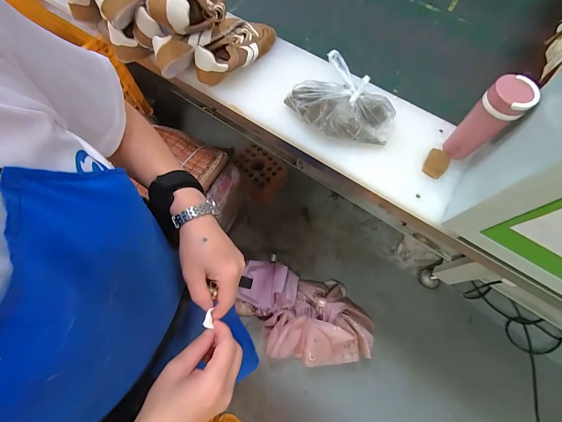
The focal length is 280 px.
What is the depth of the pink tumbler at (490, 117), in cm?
51.6
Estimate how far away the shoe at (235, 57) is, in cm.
64.5
